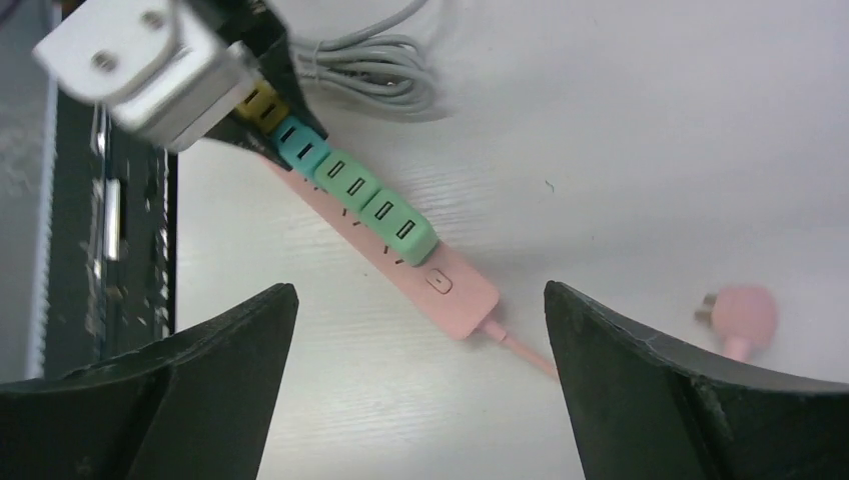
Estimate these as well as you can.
Input: Which direction, as seen by the camera, would carry the yellow plug at (263, 109) away from the pale pink power strip at (444, 285) rather than toward it: right or left?
Output: left
Input: If a tool must reach the yellow plug at (263, 109) from the side not facing the pale pink power strip at (444, 285), is that left or right, from the camera's view?
Output: left
